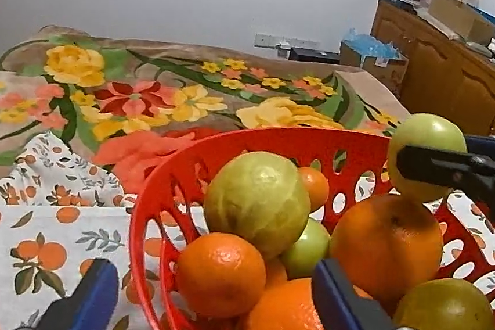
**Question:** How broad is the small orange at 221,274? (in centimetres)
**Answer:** 4.4 centimetres

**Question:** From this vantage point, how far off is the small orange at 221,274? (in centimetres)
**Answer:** 16.3 centimetres

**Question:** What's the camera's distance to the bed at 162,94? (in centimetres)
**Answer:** 101.9 centimetres

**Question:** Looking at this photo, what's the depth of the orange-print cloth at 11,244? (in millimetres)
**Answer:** 250 millimetres

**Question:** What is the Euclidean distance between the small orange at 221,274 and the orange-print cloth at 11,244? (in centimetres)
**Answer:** 19.0 centimetres

